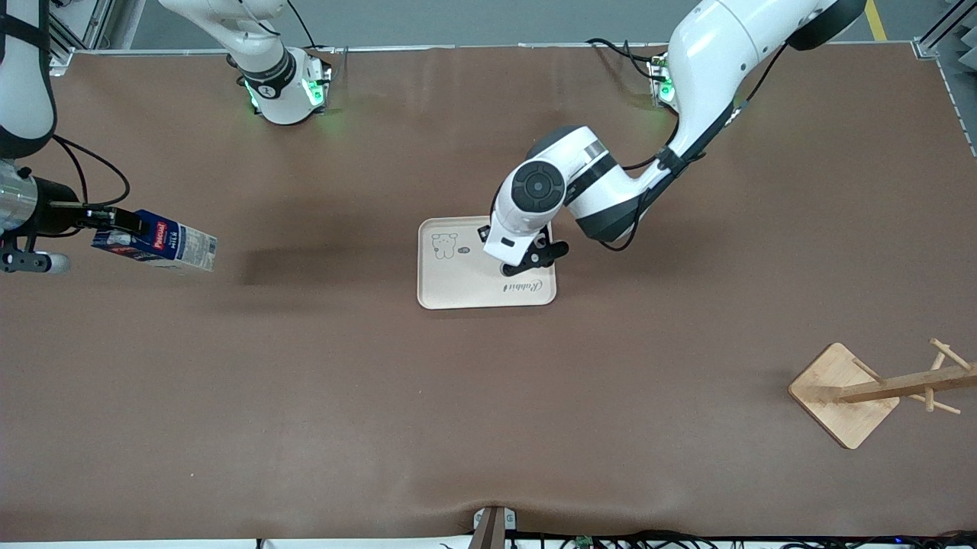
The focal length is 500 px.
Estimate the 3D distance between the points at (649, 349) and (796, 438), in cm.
32.5
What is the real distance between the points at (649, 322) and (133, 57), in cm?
151.2
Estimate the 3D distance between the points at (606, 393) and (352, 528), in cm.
56.0
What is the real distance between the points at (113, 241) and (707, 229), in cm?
115.1
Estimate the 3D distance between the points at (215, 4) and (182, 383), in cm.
75.7
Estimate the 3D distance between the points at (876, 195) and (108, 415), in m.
1.772
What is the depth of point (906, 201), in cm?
118.3
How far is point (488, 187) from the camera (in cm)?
121.3
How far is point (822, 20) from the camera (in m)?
0.657
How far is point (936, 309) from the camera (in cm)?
108.0
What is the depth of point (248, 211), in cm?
120.3
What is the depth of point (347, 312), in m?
1.107
